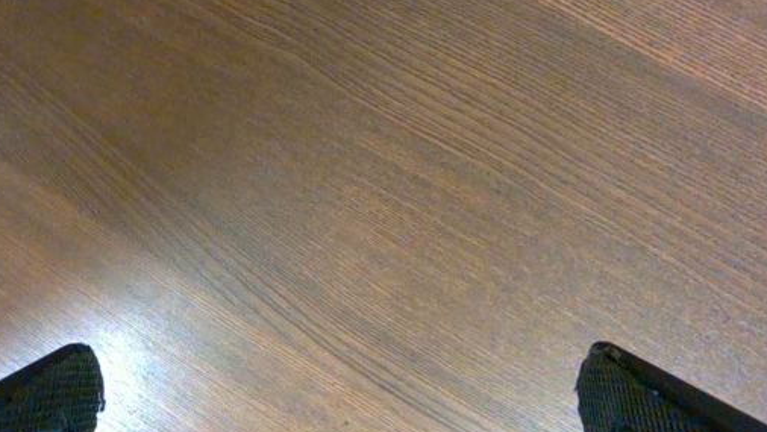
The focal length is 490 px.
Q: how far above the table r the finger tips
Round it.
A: 24 cm
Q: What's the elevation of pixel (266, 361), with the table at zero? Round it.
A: 0 cm
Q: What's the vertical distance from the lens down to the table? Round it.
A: 33 cm
